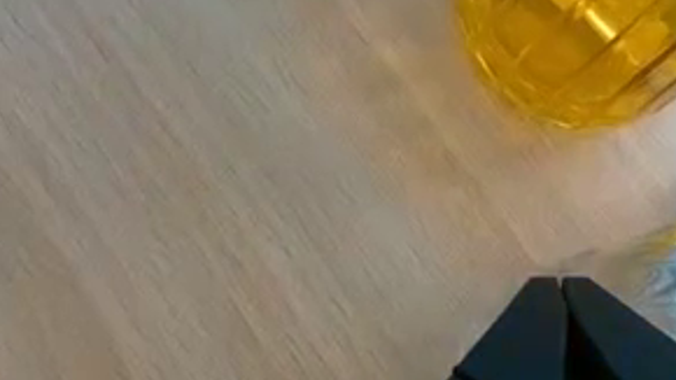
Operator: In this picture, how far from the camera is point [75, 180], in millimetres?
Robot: 165 mm
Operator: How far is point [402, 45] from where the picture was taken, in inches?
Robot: 7.3 in
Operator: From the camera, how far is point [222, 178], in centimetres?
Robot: 17.1 cm
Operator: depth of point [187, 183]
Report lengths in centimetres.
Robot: 16.9 cm
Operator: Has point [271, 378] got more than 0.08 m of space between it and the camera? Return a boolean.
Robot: true
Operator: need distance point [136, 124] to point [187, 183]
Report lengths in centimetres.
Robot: 1.6 cm
